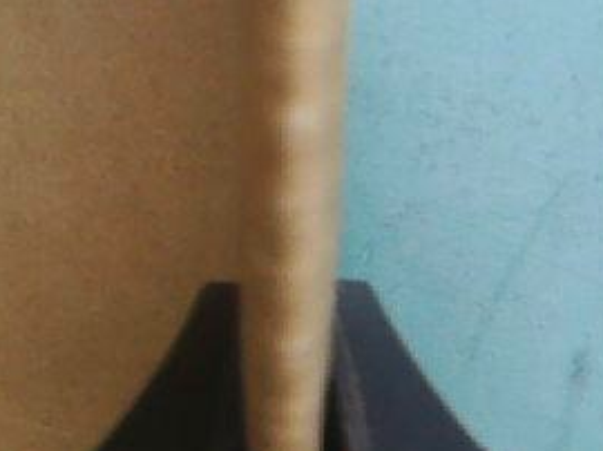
Q: What's the depth of pixel (595, 262) in this frame?
A: 13.8 inches.
Q: Need the farther of pixel (534, 36) and pixel (445, 449) from the camera.
A: Pixel (534, 36).
Q: How far is pixel (144, 440) from me, looking through this camera?
A: 3.5 inches.
Q: In this picture, how far from the camera is pixel (490, 164)?
A: 13.9 inches.
Q: How far is pixel (445, 449) from pixel (490, 164)?
A: 10.7 inches.
Q: What's the z-distance of pixel (472, 231) from the camera?
A: 13.9 inches.
Q: Would pixel (387, 253) be more than 33 inches from the camera in this shot? Yes or no?
A: No.
Q: Could you tell me how far apart pixel (595, 262) and pixel (387, 253) really are?
A: 2.5 inches.
